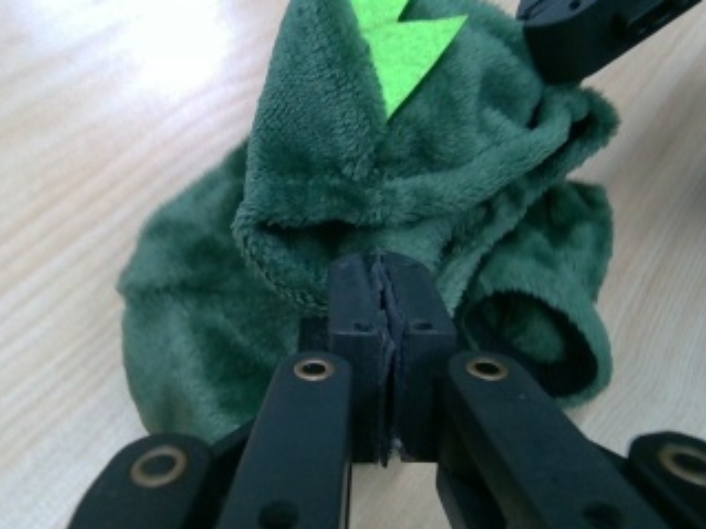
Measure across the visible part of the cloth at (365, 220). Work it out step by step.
Real size: about 14.6 cm
Edges: (149, 220), (609, 220)
Size in the image = 609 - 149 = 460 px
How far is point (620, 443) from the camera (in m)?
0.156
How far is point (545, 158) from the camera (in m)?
0.126
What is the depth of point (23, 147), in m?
0.215
